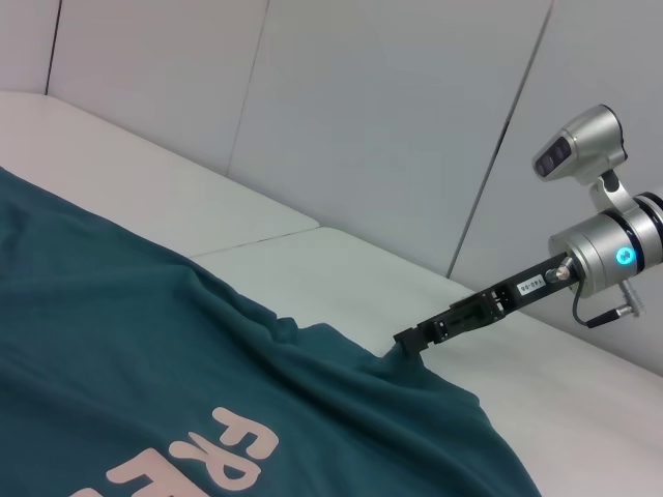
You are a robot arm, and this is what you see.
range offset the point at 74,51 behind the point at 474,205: 25.6 cm.
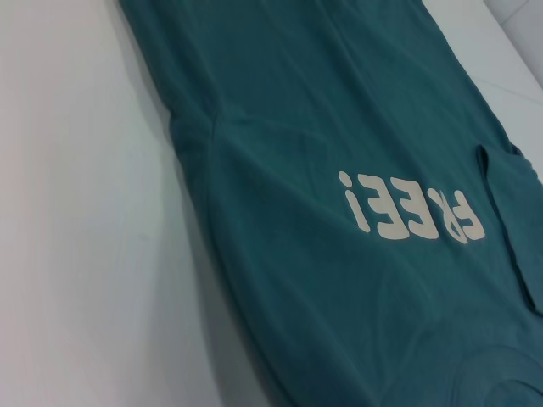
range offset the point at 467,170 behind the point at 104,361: 29.7 cm.
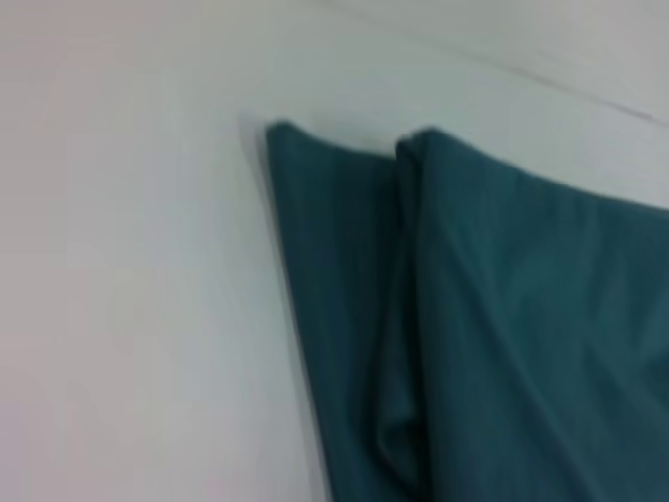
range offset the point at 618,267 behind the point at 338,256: 8.7 cm.
